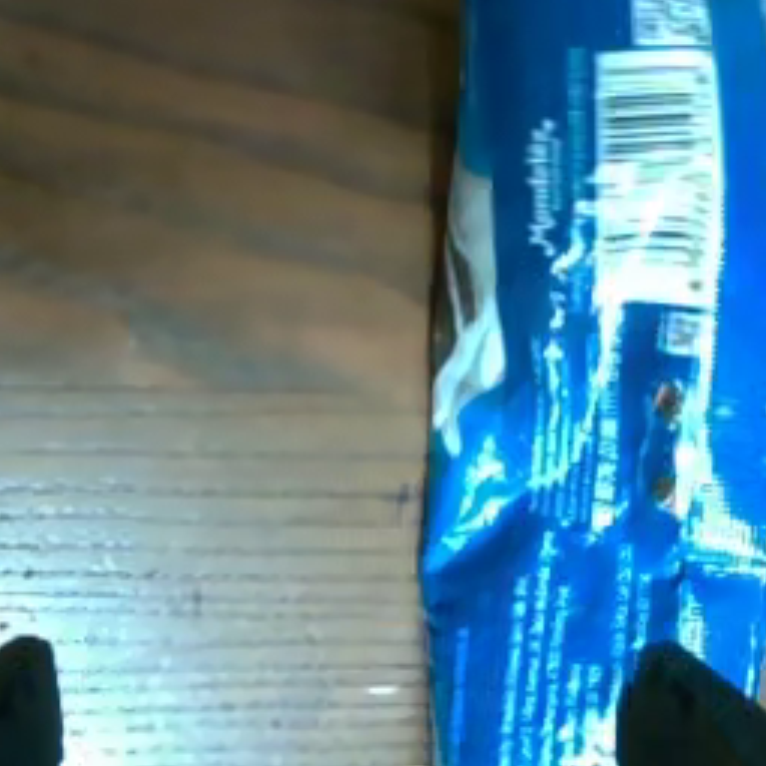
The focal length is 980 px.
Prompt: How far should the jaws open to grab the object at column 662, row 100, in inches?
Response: 0.7 inches

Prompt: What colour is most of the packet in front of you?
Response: The packet is mostly blue.

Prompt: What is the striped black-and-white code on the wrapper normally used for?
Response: Scanning to identify the product.

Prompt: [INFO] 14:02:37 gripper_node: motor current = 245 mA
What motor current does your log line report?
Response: The log reports a motor current of 245 mA.

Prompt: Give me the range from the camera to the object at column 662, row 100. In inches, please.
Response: 5.1 inches

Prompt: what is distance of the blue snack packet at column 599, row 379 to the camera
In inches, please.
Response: 5.4 inches

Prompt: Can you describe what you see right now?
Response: I see a shiny, crinkled packet with printed text lying on a wooden surface, with the dark tips of my gripper at the bottom edge of the view.

